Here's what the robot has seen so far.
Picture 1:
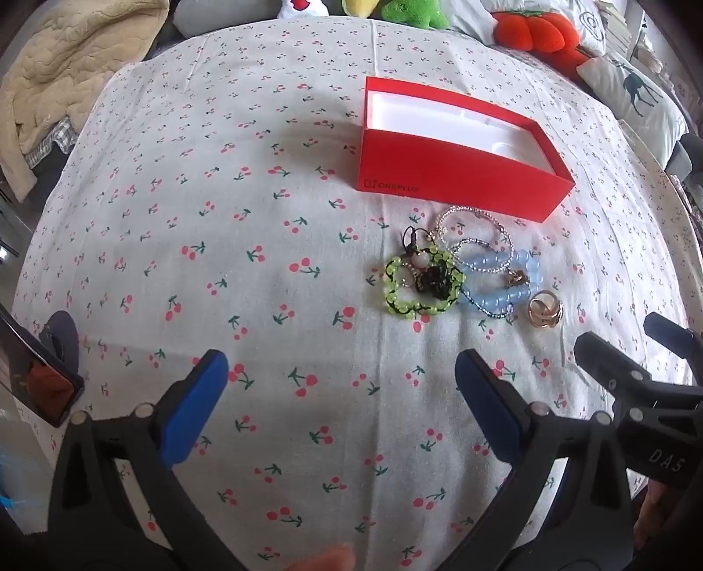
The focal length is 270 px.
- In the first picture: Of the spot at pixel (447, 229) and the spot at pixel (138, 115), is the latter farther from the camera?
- yes
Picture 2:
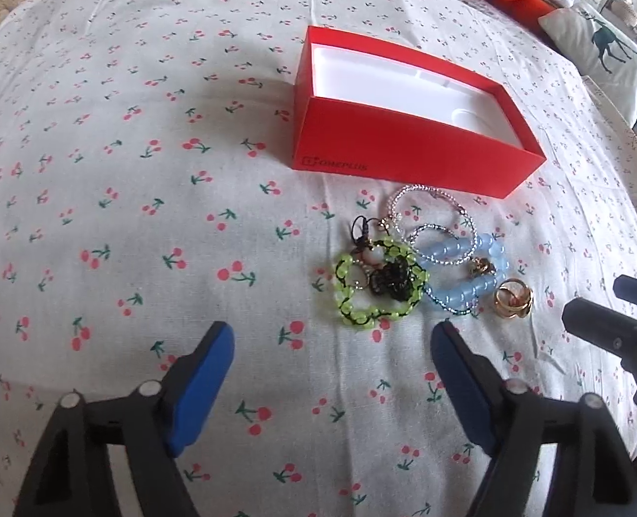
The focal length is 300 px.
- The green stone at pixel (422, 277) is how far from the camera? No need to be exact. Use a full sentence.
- In this image, the depth of the green stone at pixel (422, 277) is roughly 156 millimeters.
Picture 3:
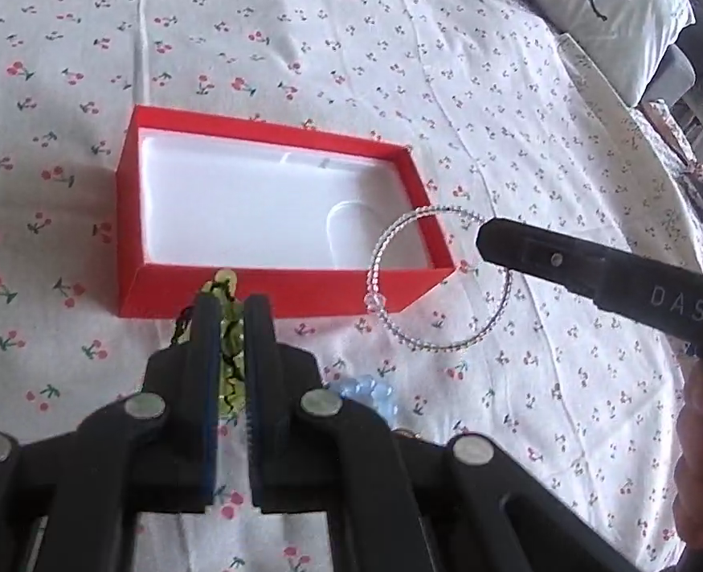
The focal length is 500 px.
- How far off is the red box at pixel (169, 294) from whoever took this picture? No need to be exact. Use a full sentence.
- From the lens, the red box at pixel (169, 294) is about 212 millimeters away.
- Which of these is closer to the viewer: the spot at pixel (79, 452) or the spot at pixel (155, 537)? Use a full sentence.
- Looking at the spot at pixel (79, 452) and the spot at pixel (155, 537), the camera sits closer to the spot at pixel (79, 452).
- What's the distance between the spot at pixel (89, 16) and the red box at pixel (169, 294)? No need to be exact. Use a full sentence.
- The red box at pixel (169, 294) lies at a distance from the spot at pixel (89, 16) of about 241 millimeters.
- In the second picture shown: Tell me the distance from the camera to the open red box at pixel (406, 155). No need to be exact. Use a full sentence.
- From the lens, the open red box at pixel (406, 155) is about 171 millimeters away.
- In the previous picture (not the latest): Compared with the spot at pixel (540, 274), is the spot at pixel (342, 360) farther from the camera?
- no
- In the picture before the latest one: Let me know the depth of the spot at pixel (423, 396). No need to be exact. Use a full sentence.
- The image puts the spot at pixel (423, 396) at a depth of 138 millimeters.
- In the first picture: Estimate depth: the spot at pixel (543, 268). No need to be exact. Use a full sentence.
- The range from the camera to the spot at pixel (543, 268) is 174 millimeters.
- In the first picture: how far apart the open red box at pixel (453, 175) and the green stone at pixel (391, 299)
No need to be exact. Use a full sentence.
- As the crow flies, the open red box at pixel (453, 175) to the green stone at pixel (391, 299) is 100 millimeters.
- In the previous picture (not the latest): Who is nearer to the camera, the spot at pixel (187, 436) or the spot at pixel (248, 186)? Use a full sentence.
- Checking the spot at pixel (187, 436) against the spot at pixel (248, 186), the one with less depth is the spot at pixel (187, 436).
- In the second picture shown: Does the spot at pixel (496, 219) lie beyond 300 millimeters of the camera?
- no
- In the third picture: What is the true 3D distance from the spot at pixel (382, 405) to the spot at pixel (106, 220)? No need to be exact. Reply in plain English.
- Straight-line distance, the spot at pixel (382, 405) to the spot at pixel (106, 220): 187 millimeters.
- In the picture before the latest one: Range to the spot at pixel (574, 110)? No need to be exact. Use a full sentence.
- The spot at pixel (574, 110) is at a depth of 356 millimeters.
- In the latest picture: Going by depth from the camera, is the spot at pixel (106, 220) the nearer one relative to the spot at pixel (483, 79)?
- yes
